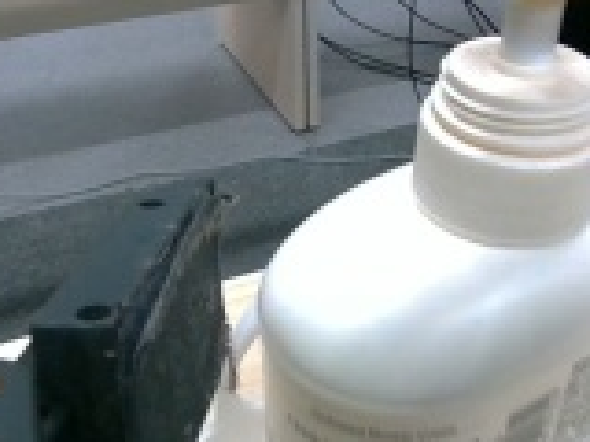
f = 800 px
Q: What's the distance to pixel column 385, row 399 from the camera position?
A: 140 mm.
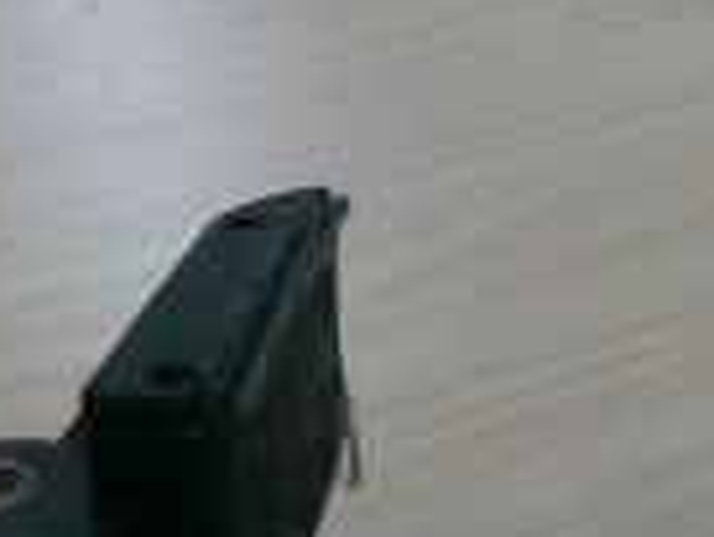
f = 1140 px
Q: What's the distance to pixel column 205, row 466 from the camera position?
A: 72 mm.
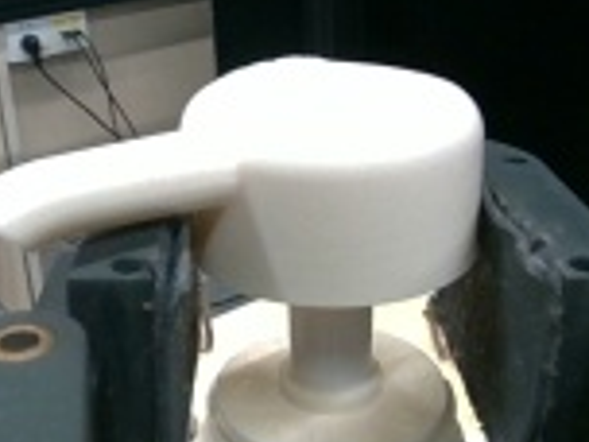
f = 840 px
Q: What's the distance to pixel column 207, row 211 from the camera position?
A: 85 mm.
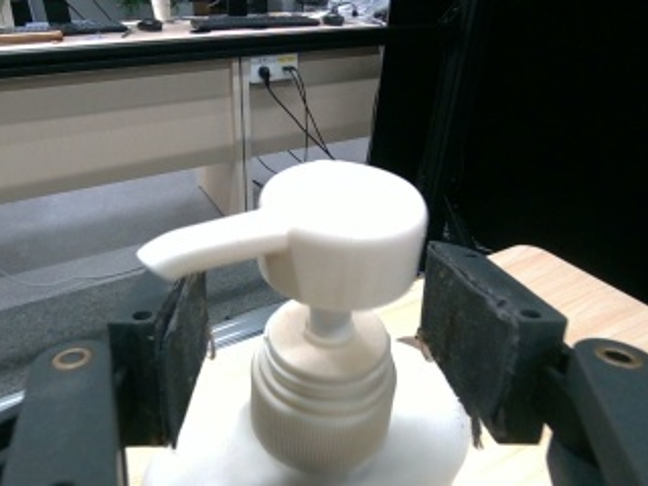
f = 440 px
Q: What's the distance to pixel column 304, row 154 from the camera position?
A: 1707 mm.
